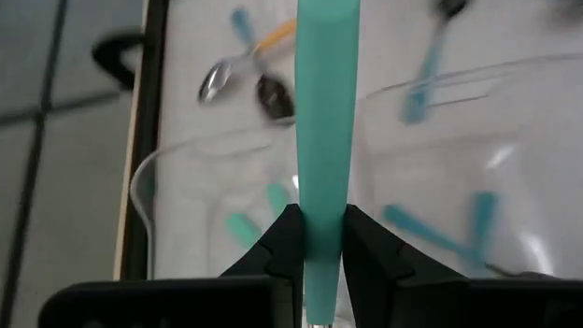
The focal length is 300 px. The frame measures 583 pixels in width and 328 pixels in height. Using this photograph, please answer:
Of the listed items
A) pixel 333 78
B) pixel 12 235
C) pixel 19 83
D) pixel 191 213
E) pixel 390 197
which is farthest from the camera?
pixel 19 83

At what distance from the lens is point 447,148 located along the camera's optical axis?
11.33 inches

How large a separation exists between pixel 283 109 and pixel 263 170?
0.071 m

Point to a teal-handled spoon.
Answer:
(325,135)

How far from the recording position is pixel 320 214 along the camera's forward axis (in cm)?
9.1

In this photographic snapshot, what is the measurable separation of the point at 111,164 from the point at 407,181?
5.072 feet

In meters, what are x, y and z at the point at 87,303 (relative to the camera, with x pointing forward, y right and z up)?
(0.036, -0.024, -0.017)

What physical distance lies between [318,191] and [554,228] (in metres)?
0.267

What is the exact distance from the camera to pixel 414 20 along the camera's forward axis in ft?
1.122

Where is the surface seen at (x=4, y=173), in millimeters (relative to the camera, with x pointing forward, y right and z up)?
(1633, -1551, -51)

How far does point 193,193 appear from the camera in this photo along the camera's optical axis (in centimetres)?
33.8

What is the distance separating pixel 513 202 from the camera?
10.19 inches

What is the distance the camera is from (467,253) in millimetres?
252

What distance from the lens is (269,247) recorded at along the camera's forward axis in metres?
0.073

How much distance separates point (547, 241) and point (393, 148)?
0.146 m

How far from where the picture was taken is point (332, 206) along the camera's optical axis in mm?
90

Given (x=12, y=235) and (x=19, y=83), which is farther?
(x=19, y=83)

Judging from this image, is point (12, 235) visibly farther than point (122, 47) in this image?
Yes
